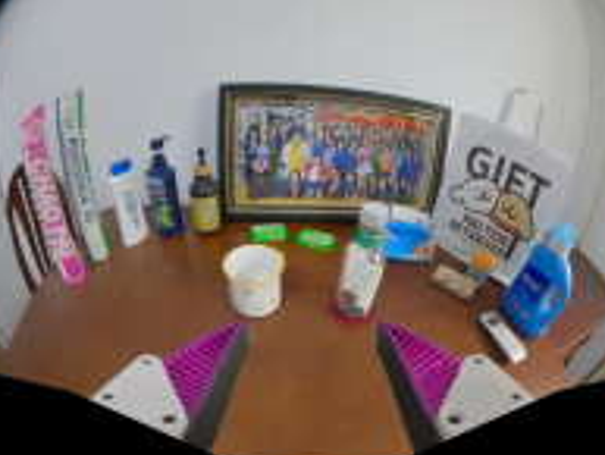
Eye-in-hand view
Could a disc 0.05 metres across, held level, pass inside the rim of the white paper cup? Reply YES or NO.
YES
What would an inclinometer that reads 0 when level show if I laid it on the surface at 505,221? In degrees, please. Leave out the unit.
89
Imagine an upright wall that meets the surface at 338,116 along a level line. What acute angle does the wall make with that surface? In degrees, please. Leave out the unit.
12
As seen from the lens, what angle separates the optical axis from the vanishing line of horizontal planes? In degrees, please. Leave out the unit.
32
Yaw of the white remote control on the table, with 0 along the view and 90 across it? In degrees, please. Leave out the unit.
13
